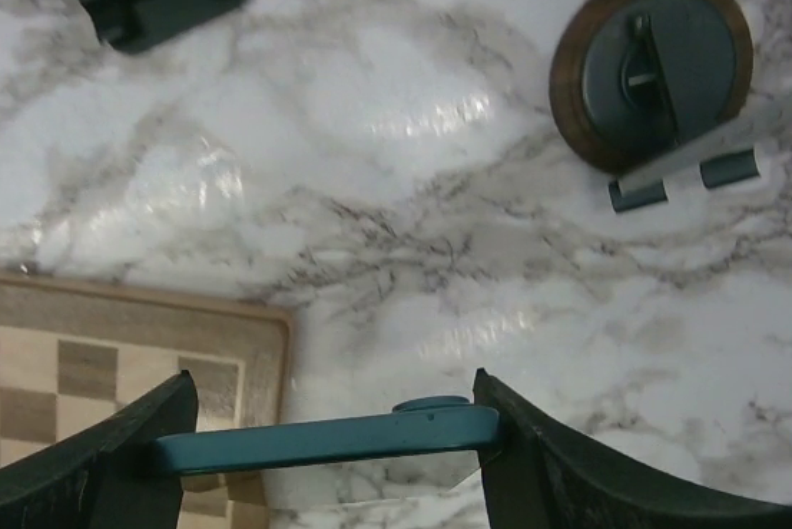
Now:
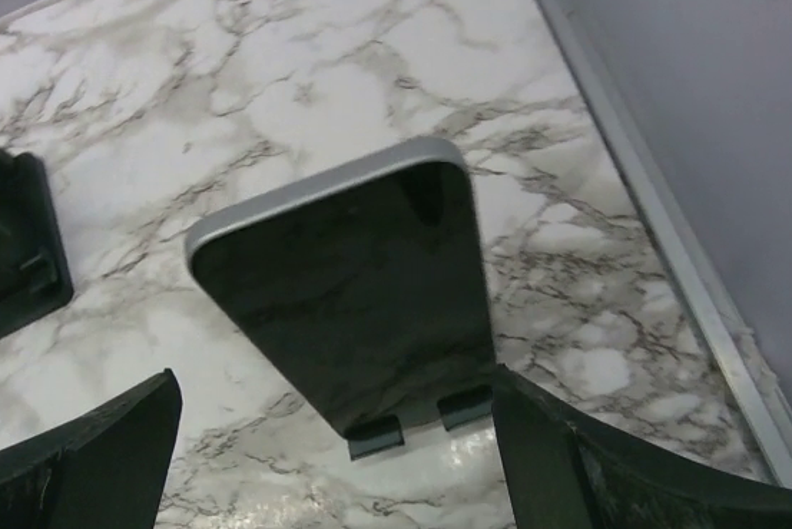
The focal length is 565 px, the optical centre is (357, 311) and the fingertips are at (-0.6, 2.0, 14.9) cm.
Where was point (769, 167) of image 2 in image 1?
out of view
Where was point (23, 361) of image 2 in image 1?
[194, 81]
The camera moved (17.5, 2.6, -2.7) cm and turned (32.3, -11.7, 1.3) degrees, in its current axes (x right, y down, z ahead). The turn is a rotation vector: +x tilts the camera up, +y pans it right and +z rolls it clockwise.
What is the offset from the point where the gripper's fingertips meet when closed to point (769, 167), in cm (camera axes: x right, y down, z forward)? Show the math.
In image 1: out of view, so can't triangulate
Depth ~ 22.6 cm
Right of the camera ~ 16.8 cm
Down from the camera ~ -5.9 cm
Offset = (right, down, depth) - fingertips = (16.8, -5.9, 22.6) - (-0.6, 2.0, 14.9) = (17.4, -7.9, 7.7) cm
Between the fingers? no
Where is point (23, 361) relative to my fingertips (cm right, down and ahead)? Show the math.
In image 1: (194, 81)
Lens distortion: small
Without the rotation = (194, 81) rotated by (-32.3, 11.7, -1.3) degrees = (321, 417)
Shift in x = 321 - 23 = 298 px
Pixels from centre = 321 - 357 = -36 px
Depth = (focal length * move right - pixels from centre * move ahead) / shift = (565 * 17.5 - (-36) * (-2.7)) / 298 = (9887.5 - 97.2) / 298 = 9790.3 / 298 = 32.9 cm
Right of the camera ~ -19.7 cm
Down from the camera ~ 3.0 cm
Offset = (right, down, depth) - fingertips = (-19.7, 3.0, 32.9) - (-0.6, 2.0, 14.9) = (-19.1, 1.0, 18.0) cm
Between the fingers? no
